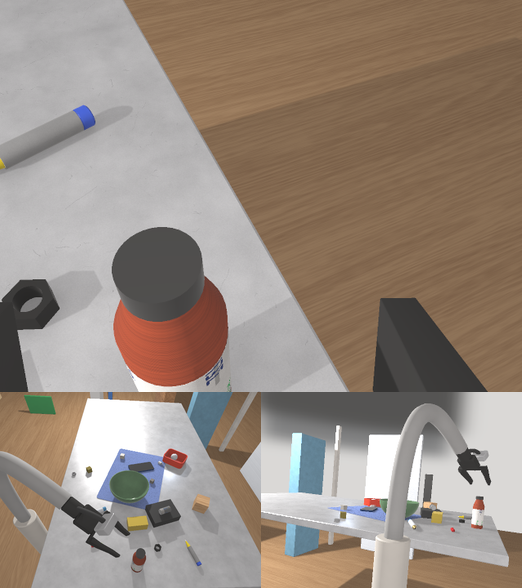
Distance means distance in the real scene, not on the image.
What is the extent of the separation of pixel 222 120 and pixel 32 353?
1.260 m

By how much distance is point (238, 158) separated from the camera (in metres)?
1.401

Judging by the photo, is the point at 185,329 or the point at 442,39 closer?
the point at 185,329

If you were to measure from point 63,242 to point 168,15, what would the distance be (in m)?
1.714

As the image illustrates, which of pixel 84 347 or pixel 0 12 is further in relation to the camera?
pixel 0 12

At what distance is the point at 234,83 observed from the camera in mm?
1620

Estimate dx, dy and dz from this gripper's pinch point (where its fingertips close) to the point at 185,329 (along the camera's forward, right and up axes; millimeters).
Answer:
(84, -15, -19)

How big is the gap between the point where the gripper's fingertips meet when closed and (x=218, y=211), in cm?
26.0

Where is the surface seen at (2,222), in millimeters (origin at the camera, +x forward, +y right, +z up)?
(339, -177, -19)

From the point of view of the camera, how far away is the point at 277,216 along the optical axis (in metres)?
1.273

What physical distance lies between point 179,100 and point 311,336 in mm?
236

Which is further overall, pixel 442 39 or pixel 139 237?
pixel 442 39

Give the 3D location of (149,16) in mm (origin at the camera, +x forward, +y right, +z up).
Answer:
(1866, -420, 675)

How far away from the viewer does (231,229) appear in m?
0.340

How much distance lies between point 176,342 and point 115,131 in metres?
0.263

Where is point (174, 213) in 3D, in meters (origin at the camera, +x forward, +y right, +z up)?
(0.348, -0.060, -0.012)

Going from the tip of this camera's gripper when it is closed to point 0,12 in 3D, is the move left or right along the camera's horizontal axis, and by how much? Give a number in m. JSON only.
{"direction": "left", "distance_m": 0.256}

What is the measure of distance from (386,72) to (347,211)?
637mm

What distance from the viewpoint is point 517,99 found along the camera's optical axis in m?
1.609

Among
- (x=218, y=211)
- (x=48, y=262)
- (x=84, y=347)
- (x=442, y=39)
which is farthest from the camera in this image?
(x=442, y=39)

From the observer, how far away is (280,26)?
6.050ft

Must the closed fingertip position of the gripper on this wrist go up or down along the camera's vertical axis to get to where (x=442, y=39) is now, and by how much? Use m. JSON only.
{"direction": "up", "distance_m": 0.603}

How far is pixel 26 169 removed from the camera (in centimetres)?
37.1

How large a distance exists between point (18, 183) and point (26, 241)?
5.5 centimetres

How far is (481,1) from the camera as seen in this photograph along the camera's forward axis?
200.6 centimetres

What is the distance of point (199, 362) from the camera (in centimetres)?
18.6

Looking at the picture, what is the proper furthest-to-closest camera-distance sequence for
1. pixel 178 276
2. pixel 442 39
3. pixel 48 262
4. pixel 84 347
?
pixel 442 39, pixel 48 262, pixel 84 347, pixel 178 276
